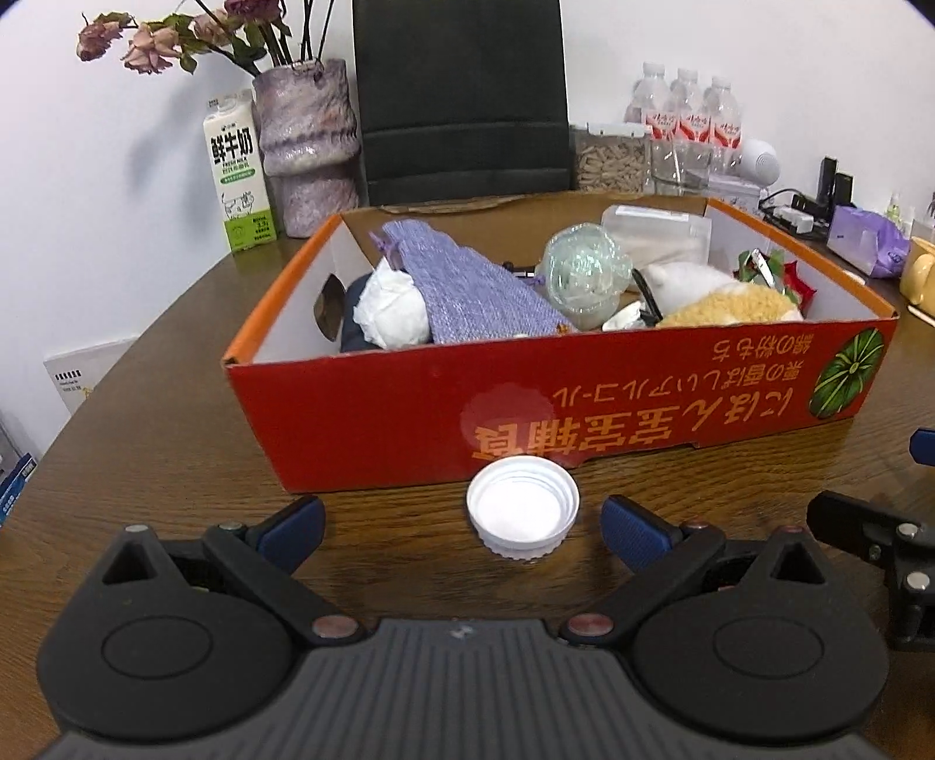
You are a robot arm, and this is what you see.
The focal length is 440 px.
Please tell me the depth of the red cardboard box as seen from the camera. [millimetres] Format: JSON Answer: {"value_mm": 159}
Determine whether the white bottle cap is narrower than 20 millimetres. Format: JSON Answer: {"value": false}
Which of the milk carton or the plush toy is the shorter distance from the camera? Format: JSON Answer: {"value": "plush toy"}
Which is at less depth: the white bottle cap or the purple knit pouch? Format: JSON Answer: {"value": "white bottle cap"}
